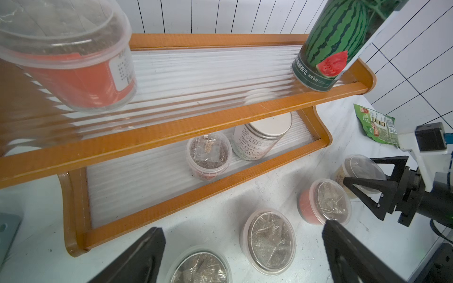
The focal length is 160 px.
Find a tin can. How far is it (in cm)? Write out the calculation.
Position in the image: (351, 22)
Edges: (321, 13), (364, 49)
Size in pixels = sqrt((364 - 321)^2 + (49 - 13)^2) = 56 px
True size ≈ 6.6 cm
Depth = focal length * true size / size in pixels = 160 * 6.6 / 56 = 18.9 cm
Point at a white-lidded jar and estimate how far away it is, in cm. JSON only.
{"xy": [257, 136], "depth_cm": 24.4}
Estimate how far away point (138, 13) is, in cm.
38.5
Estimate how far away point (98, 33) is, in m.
0.103
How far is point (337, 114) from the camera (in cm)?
48.7
